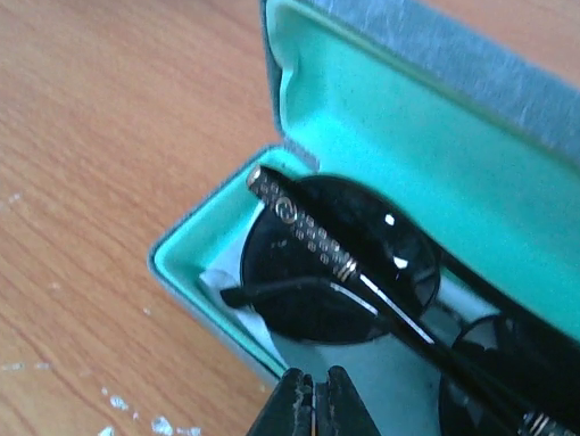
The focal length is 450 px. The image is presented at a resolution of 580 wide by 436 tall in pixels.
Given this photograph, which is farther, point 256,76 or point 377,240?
point 256,76

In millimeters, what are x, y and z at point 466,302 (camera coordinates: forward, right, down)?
(132, 54, 26)

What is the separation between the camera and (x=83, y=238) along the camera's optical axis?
164 millimetres

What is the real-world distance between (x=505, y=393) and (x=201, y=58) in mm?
180

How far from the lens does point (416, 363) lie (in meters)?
0.14

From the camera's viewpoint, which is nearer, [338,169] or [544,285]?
[544,285]

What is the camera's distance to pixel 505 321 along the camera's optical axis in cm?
12.5

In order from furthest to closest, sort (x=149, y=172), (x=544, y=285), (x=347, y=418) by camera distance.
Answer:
(x=149, y=172) → (x=544, y=285) → (x=347, y=418)

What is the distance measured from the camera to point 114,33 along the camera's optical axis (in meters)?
0.21

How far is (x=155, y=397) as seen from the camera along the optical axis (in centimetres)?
13.8

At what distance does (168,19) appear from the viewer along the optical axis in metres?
0.22

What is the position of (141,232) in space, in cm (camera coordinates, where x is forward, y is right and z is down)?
(16.5, -5.4, 0.5)

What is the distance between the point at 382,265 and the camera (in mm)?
128

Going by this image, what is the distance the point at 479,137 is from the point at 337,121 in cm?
5.2

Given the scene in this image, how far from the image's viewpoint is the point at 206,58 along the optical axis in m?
0.21

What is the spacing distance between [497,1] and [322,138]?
5.75 inches

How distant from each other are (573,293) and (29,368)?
0.553ft

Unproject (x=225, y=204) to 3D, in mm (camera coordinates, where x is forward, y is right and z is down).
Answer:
(156, -22, -5)

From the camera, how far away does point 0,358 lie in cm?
14.4

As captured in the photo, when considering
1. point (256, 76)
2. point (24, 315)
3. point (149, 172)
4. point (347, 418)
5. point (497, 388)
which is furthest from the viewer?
point (256, 76)

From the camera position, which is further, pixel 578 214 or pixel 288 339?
pixel 288 339

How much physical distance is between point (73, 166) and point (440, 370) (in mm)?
153

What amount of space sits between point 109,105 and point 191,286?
98 mm
